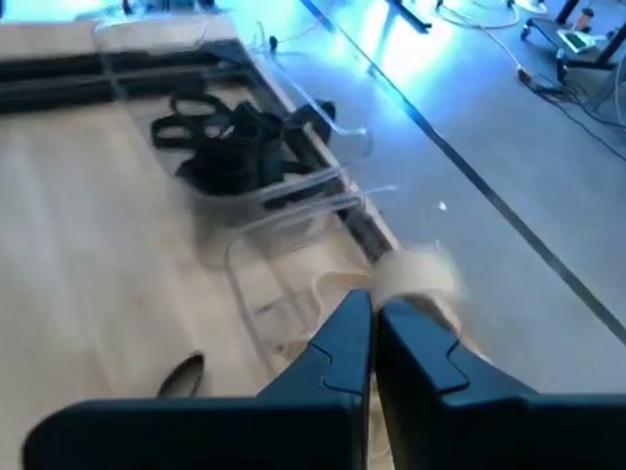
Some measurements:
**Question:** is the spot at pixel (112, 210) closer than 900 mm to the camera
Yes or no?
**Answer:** Yes

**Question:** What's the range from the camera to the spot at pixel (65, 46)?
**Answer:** About 508 mm

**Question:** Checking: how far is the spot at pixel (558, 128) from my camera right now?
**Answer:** About 2408 mm

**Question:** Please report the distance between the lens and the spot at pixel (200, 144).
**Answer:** About 414 mm

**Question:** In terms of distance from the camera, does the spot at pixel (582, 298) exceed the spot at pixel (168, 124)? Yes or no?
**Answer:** Yes

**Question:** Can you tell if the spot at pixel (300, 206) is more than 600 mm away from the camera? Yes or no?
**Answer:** No

